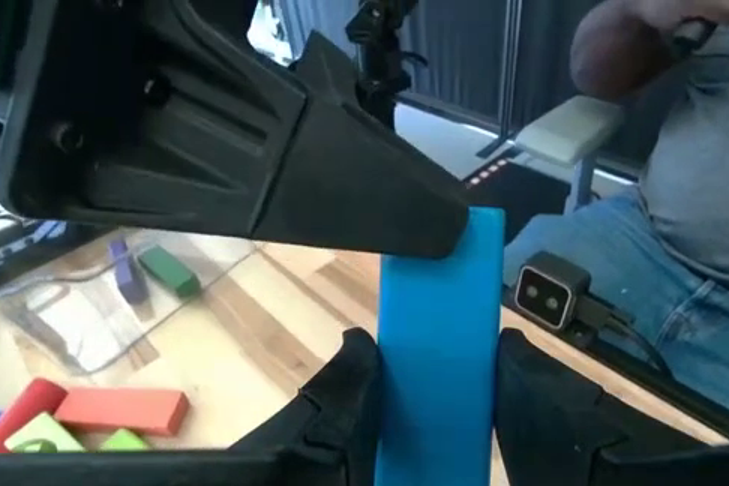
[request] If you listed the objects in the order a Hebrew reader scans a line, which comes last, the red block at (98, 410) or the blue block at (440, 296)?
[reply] the red block
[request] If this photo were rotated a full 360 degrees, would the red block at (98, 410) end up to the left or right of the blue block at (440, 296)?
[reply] left
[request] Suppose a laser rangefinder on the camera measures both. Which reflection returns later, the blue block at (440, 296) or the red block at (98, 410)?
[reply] the red block
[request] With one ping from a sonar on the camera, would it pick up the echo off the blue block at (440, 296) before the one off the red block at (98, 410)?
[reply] yes
